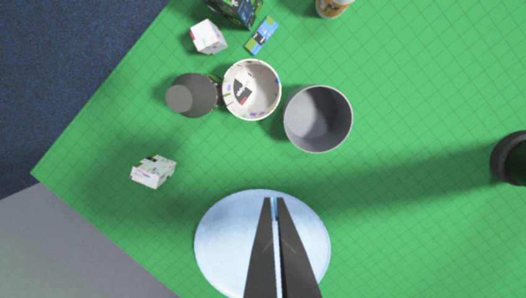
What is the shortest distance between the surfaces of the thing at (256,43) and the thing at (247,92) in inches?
0.4
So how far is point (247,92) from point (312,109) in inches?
4.3
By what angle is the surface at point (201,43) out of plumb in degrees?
90
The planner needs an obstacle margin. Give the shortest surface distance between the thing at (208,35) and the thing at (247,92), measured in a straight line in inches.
1.4
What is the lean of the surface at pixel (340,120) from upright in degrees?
0
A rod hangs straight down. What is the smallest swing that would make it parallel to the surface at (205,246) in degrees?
69
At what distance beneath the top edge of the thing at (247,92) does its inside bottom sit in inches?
2.9
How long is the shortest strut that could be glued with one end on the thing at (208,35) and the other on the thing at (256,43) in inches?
1.0
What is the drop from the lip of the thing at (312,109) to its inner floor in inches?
3.2
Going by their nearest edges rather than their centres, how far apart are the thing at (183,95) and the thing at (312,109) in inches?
3.6
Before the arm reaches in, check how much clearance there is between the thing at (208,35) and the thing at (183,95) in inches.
1.1
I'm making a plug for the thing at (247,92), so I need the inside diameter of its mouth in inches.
2.9
